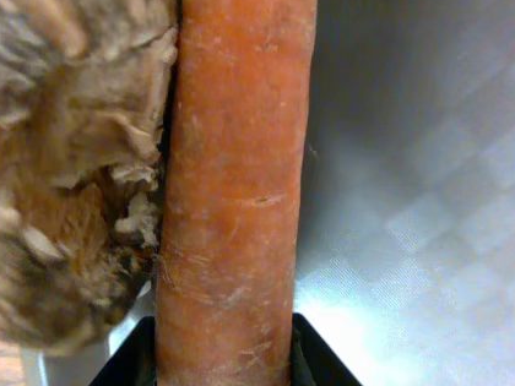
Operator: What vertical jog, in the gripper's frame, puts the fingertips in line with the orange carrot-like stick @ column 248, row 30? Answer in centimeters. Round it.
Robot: up by 7 cm
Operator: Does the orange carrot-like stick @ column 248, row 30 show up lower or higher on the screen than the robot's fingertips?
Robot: higher
